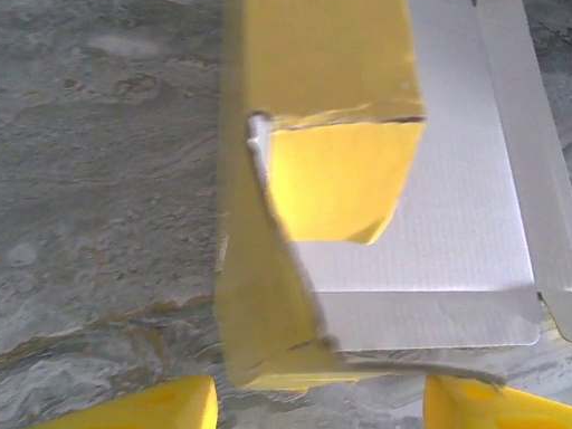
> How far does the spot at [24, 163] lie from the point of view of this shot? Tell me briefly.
It's about 19.9 cm away.
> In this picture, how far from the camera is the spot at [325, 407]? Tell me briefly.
It's about 17.9 cm away.
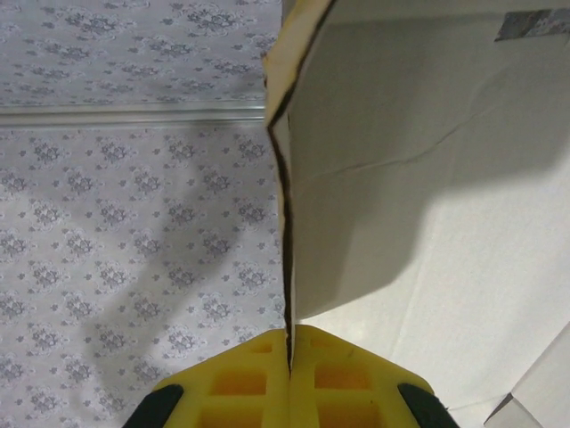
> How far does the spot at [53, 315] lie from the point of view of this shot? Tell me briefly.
It's about 64.4 cm away.
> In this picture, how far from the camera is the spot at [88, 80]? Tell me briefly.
It's about 51.7 cm away.
